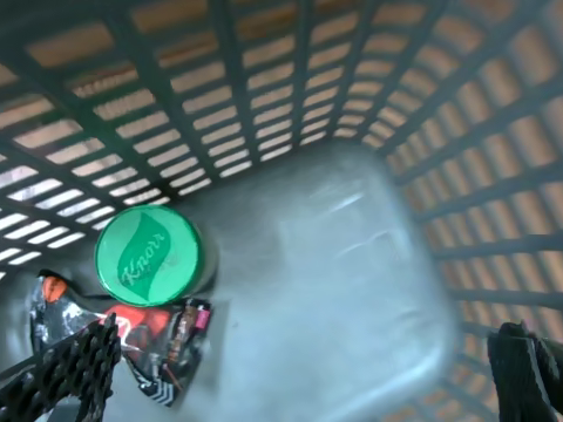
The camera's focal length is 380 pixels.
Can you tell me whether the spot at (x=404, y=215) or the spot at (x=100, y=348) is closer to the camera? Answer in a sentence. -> Looking at the spot at (x=404, y=215) and the spot at (x=100, y=348), the camera sits closer to the spot at (x=100, y=348).
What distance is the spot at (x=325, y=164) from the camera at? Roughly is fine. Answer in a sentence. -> The z-distance from the camera to the spot at (x=325, y=164) is 34 cm.
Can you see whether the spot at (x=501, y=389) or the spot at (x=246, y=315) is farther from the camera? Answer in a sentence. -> Between the spot at (x=501, y=389) and the spot at (x=246, y=315), the greater distance from the camera belongs to the spot at (x=246, y=315).
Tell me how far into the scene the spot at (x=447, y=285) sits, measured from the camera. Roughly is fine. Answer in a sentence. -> In this image, the depth of the spot at (x=447, y=285) is roughly 32 cm.
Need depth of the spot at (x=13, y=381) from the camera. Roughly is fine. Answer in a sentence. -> From the viewpoint of this photo, the spot at (x=13, y=381) is 7 cm away.
